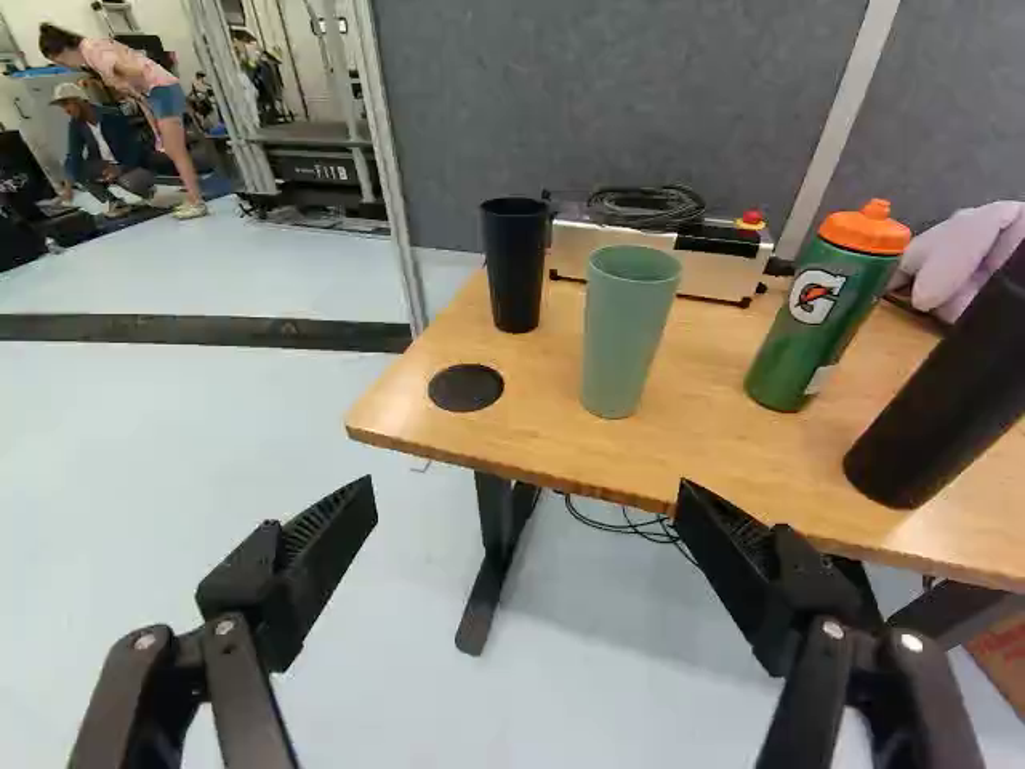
- how wide is the orange-capped green bottle seen at (824,322), more than 0.03 m? Reply YES or NO.
- YES
- Determine the physical width of the black cup seen at (518,265).
- Approximately 0.076 m.
- How wide must the gripper open to fit around the flat black disc seen at (466,390)?
- Close to 0.092 m.
- Estimate the true distance between the green cup seen at (623,338) and the tall black bottle seen at (955,386).
- The distance is about 0.246 m.
- Which is further into the scene, the tall black bottle seen at (955,386) or the orange-capped green bottle seen at (824,322)?
- The orange-capped green bottle is deeper.
- Which has the larger depth value, the box seen at (567,247) or the green cup seen at (623,338)?
- The box is farther.
